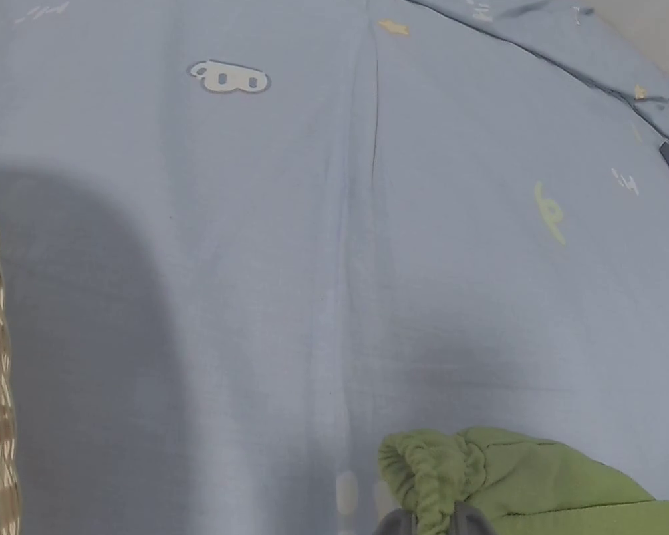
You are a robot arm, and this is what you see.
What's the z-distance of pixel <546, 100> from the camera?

337 mm.

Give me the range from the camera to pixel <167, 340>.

131 mm.

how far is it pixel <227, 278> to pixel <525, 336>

154 mm.

